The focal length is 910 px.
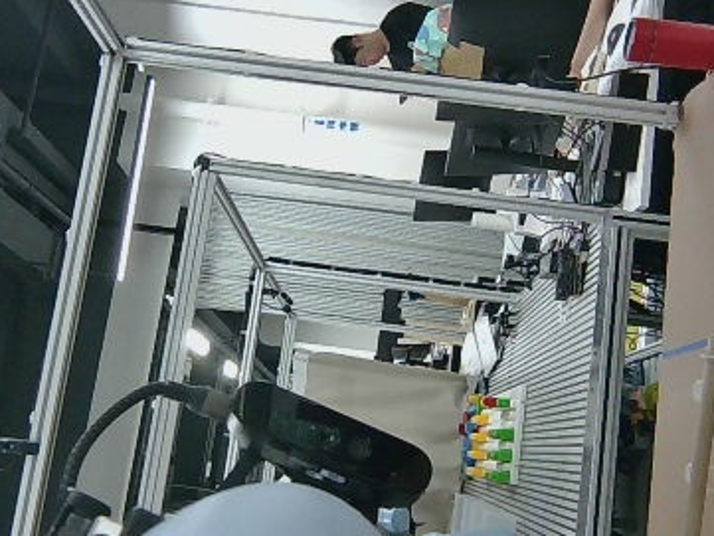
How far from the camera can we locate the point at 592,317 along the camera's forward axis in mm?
1862

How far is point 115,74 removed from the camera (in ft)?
5.007

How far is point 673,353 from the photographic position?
134.6cm

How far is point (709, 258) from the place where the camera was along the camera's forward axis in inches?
48.81

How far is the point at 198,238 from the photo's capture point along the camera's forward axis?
210.0 cm

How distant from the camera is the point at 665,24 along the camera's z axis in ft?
4.459

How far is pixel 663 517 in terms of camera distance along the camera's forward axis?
1.297 meters
